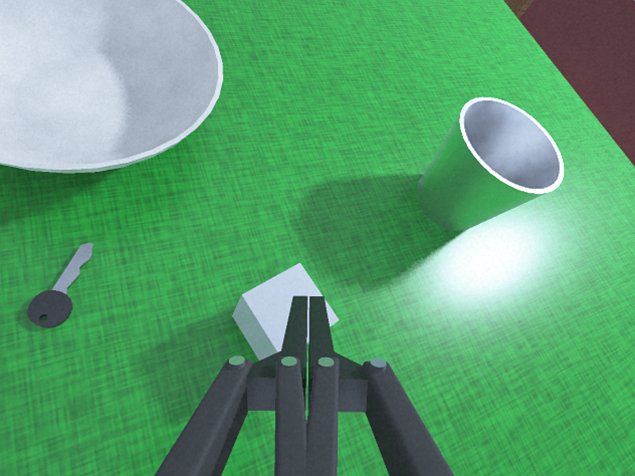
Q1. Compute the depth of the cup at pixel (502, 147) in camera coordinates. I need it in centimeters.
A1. 31.6

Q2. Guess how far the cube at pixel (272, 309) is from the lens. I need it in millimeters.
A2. 204

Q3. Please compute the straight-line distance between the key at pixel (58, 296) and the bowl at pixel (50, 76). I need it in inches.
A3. 6.3

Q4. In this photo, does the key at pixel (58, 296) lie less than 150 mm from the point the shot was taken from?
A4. No.

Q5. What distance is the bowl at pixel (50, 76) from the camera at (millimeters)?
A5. 266

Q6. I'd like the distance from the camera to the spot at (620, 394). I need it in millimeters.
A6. 302

